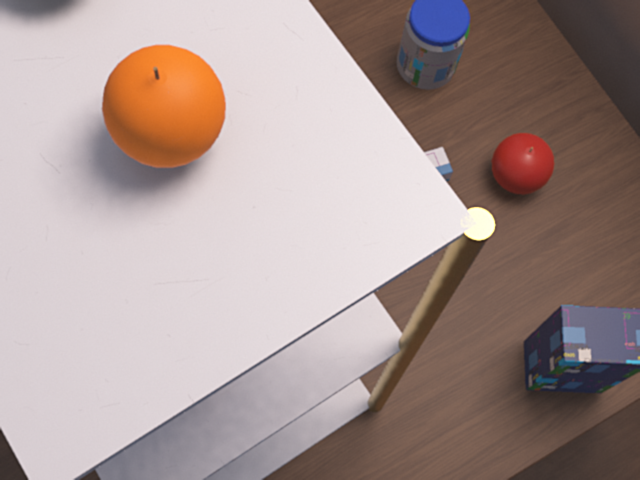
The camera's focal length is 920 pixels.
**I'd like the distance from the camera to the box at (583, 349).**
It's 1.01 meters away.

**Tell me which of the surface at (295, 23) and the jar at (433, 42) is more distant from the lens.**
The jar at (433, 42).

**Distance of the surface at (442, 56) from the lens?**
Depth: 1.22 meters.

